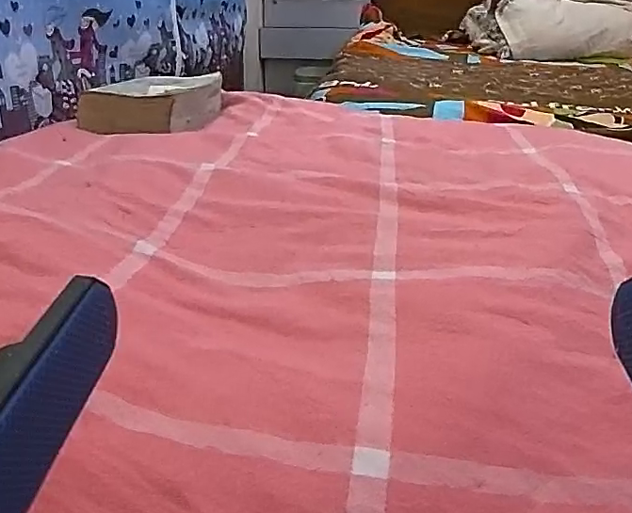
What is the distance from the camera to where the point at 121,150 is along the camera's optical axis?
1.236ft

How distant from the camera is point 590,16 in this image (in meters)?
1.82

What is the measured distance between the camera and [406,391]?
171 mm

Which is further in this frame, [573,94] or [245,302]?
[573,94]

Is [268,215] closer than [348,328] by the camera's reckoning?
No

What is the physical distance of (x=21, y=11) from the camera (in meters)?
0.79

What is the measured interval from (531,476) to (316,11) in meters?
2.28

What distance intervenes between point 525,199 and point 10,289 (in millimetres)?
248

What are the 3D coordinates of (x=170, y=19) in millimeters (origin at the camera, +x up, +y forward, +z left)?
(549, 1266, 355)

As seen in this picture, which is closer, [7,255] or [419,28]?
[7,255]

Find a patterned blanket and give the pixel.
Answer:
[566, 87]

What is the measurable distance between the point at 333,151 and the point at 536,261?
189 millimetres

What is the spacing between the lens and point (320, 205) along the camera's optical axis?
0.30 metres

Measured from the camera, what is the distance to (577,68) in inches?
65.96

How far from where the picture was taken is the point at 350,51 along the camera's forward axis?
6.386 feet

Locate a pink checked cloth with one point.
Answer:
[368,303]

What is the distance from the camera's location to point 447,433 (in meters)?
0.16

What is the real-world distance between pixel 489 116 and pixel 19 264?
26.70 inches

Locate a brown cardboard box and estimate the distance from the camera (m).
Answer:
(152, 105), 0.427 m

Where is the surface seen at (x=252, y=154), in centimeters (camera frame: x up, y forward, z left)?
(6.6, 37.6, 4.2)
